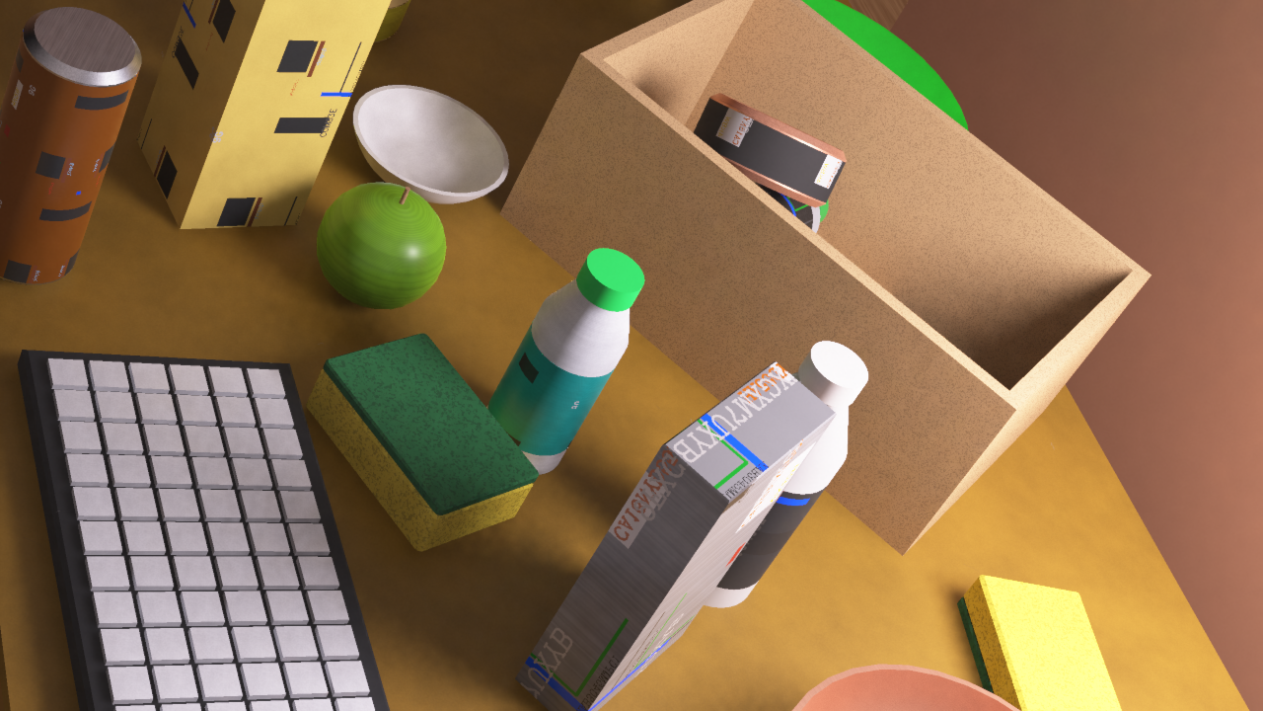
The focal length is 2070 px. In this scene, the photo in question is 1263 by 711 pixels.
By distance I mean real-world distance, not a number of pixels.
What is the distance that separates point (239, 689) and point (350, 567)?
10.9 centimetres

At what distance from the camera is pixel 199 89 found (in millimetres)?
1035

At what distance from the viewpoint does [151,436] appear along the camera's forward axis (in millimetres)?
936

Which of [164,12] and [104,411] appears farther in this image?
[164,12]

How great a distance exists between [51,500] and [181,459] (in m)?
0.064

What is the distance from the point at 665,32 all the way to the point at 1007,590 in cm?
36.4

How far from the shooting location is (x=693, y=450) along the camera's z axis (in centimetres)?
85.0

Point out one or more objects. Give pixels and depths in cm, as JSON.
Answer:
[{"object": "can", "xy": [771, 150], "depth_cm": 112.5}, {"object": "bowl", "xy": [429, 143], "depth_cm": 119.8}]

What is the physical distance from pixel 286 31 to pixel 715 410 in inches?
11.60

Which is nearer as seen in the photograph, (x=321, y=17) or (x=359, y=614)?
(x=359, y=614)

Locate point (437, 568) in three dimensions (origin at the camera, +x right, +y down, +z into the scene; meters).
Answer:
(-0.092, 0.100, 0.976)

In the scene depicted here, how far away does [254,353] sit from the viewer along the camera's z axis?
1.025 metres

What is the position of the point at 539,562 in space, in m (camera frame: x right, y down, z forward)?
(-0.045, 0.101, 1.006)

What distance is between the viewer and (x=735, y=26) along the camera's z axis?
1.271 metres

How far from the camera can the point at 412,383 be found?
100.7cm

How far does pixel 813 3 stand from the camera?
148.0 centimetres

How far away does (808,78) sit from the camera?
4.150 ft

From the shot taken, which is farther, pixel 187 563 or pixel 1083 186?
pixel 1083 186
